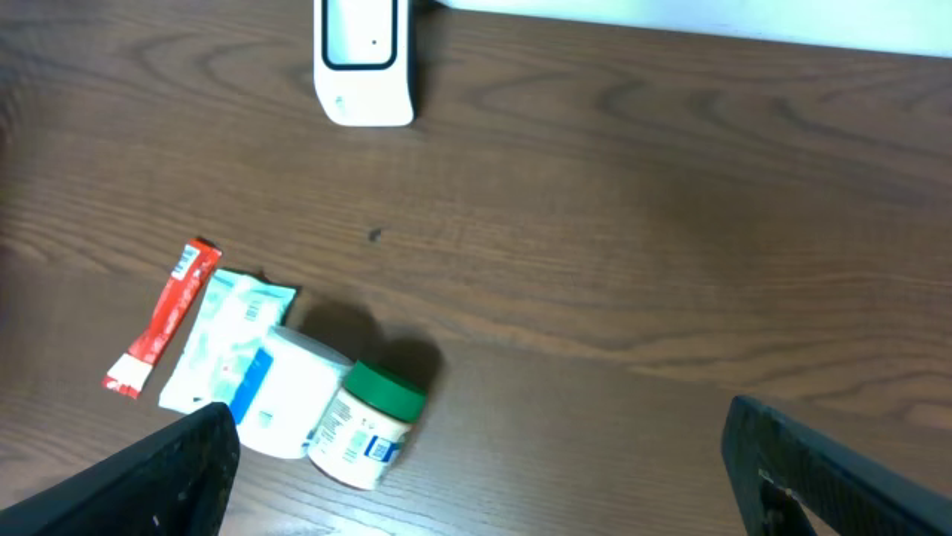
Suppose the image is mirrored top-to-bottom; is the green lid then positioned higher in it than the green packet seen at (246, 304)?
Yes.
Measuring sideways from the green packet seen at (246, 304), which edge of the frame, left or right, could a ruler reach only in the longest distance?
Right.
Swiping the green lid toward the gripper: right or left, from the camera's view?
Right.
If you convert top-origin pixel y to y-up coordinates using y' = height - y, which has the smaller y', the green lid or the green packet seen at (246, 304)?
The green lid.
